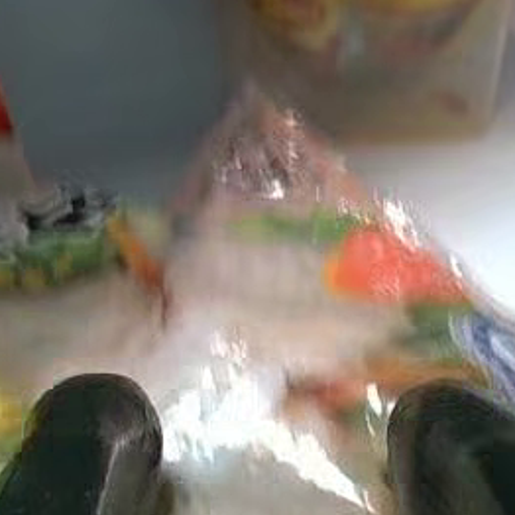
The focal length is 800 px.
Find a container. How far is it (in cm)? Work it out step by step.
Position in the image: (364, 2)
Edge pixels: (227, 28), (508, 10)
Span in the image = √((508 − 227)² + (28 − 10)²) = 282 px
Real span ≈ 9.6 cm
Distance = focal length × real span ÷ span in the image = 800 × 9.6 ÷ 282 = 27.2 cm
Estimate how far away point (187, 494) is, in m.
0.105
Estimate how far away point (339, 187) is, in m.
0.178
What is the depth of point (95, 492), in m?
0.069
